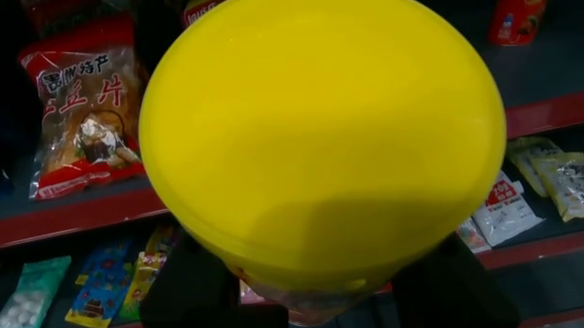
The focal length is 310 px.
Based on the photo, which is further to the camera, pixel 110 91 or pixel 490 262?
pixel 490 262

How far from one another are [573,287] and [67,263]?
160.5 cm

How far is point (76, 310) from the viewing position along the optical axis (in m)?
0.800

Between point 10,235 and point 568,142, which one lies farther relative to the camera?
point 568,142

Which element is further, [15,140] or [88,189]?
[15,140]

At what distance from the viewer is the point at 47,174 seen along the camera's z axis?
43.5cm

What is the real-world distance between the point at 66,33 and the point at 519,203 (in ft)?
3.179

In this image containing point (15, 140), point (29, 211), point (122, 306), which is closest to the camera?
point (29, 211)

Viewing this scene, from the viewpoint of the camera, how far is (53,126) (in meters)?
0.453

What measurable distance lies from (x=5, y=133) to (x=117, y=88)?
0.320 m

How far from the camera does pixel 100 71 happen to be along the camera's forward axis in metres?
0.458

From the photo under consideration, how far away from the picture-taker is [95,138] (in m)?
0.423

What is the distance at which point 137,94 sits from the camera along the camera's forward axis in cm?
47.3

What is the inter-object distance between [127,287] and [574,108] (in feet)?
3.153

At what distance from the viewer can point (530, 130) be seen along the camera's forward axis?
1.300 ft

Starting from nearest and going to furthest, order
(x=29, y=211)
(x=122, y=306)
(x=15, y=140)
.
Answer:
(x=29, y=211) < (x=15, y=140) < (x=122, y=306)

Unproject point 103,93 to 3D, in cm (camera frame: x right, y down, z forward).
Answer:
(-26.9, -10.0, 43.9)

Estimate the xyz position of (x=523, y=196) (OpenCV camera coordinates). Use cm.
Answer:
(56.7, 8.1, 75.8)

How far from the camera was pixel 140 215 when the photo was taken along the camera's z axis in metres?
0.411

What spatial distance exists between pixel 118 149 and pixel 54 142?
115 mm

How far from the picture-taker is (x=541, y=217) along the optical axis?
2.357 ft

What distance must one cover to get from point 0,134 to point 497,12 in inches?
35.17

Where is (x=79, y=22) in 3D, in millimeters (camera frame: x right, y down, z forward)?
(-353, -236, 512)
